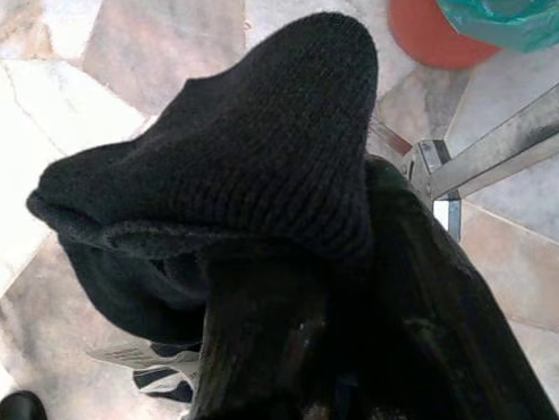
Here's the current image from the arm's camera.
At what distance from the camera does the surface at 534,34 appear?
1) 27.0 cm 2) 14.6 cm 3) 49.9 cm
3) 49.9 cm

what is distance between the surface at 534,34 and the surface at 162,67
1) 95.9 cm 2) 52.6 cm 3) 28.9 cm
2) 52.6 cm

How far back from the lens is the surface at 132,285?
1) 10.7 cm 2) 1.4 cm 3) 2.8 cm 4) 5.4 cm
1) 10.7 cm

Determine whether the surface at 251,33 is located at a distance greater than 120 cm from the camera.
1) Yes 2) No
2) No

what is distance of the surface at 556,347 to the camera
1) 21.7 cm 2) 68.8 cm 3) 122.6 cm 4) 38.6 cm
2) 68.8 cm

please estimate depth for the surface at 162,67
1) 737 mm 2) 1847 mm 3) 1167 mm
1) 737 mm

